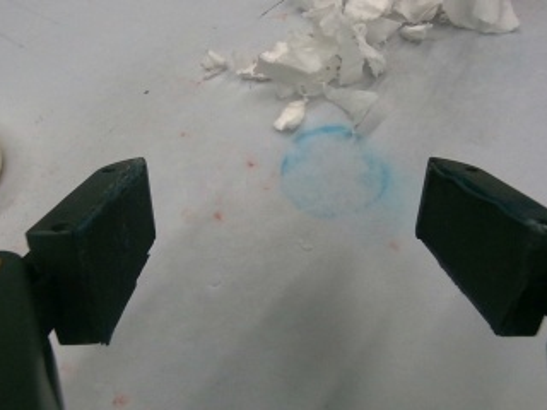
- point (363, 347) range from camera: 12.1 centimetres
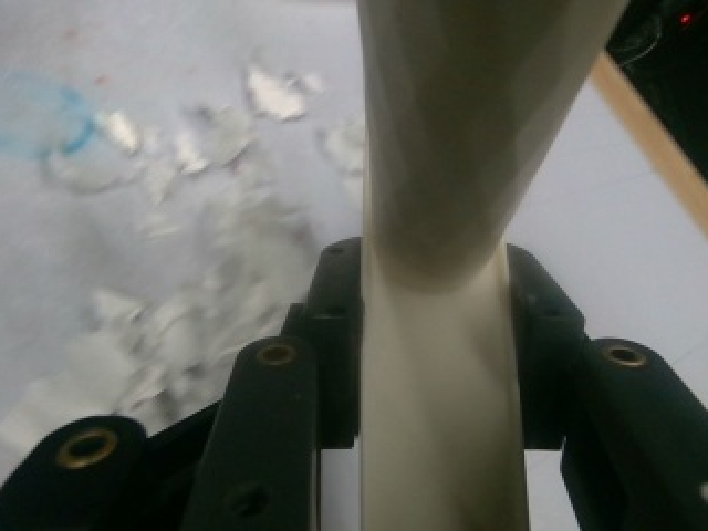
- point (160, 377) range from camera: 17.5 centimetres
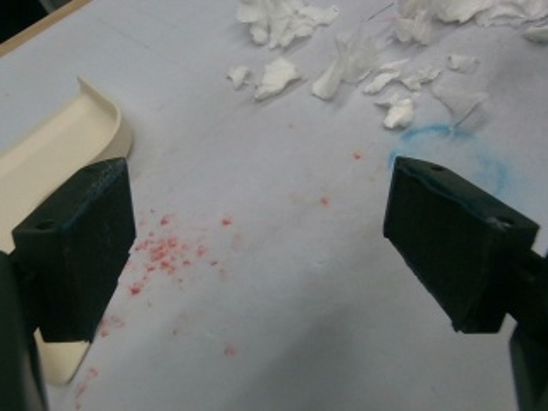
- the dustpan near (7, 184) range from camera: 22.2 centimetres
